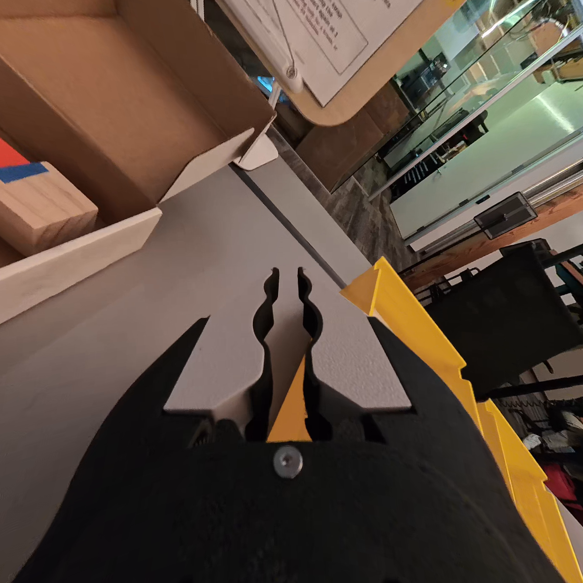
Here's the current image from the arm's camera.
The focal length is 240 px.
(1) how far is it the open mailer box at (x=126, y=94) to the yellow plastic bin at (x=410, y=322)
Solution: 39 centimetres
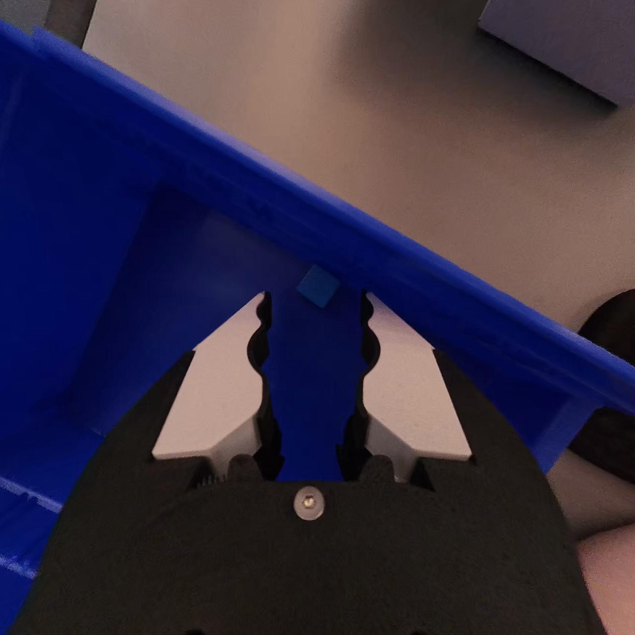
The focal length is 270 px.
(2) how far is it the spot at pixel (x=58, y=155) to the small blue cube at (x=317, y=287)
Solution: 13 centimetres
